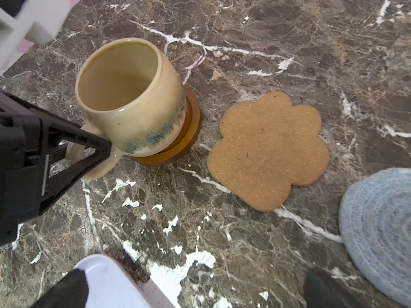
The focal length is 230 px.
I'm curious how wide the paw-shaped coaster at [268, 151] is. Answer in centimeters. 11.5 cm
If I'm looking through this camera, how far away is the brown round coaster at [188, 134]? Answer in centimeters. 26.5 cm
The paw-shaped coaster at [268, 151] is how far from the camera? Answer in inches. 9.4 in
